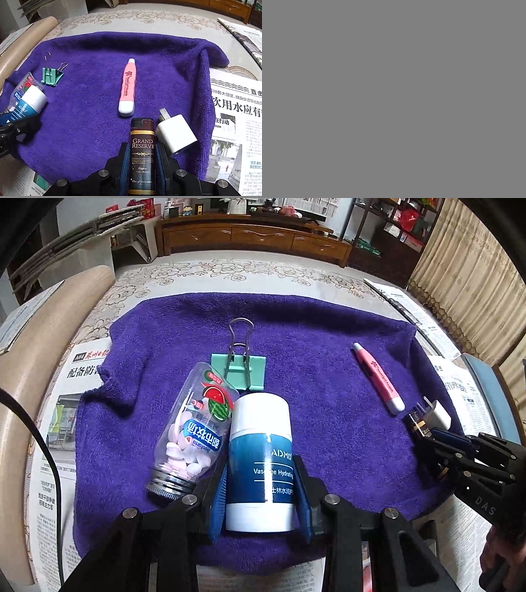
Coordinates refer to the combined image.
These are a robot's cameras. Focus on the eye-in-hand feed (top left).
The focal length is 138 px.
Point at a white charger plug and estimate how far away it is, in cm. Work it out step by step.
Location: (175, 133)
Edges: (157, 137), (186, 121)
Size in pixels = sqrt((186 - 157)^2 + (137 - 121)^2) = 33 px
Physical size ≈ 2.8 cm
Depth = focal length * physical size / size in pixels = 138 * 2.8 / 33 = 11.7 cm
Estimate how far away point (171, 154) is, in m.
0.10
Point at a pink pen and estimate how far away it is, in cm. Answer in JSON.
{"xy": [127, 89], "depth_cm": 15.2}
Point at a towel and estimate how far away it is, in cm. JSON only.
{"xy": [94, 93], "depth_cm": 16.8}
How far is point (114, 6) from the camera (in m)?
1.44
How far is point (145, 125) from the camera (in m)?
0.13
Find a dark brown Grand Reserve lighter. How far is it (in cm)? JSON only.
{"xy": [142, 158], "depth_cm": 10.9}
